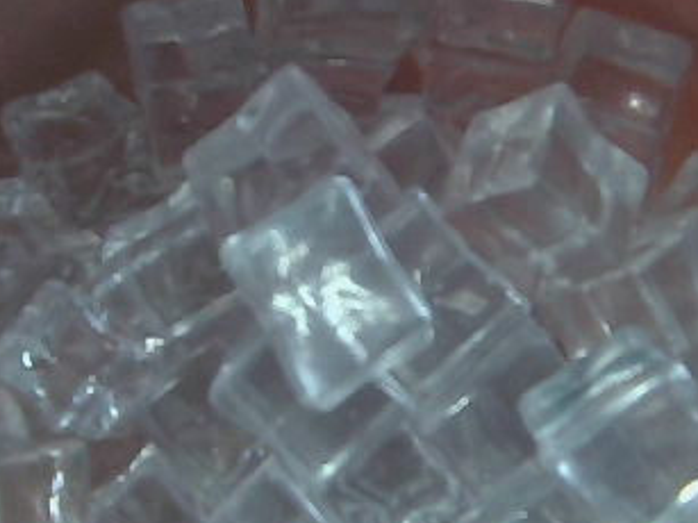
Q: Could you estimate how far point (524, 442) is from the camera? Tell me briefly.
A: 16.8cm or so.
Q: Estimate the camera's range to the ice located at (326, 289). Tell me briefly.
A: 15.8cm.
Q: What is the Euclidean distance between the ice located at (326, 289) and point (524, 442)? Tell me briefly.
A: ~4.0cm
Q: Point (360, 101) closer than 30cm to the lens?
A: Yes
